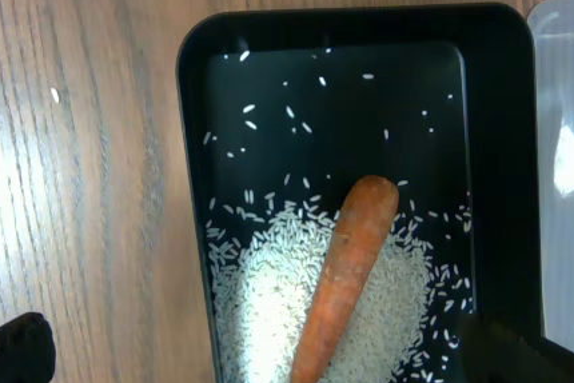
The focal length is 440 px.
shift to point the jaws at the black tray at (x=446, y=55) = right: 11.6 cm, up: 2.6 cm
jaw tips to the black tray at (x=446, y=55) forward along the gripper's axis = 19.2 cm
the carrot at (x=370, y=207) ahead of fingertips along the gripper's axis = 12.3 cm
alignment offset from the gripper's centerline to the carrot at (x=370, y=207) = right: 6.1 cm, down: 3.8 cm
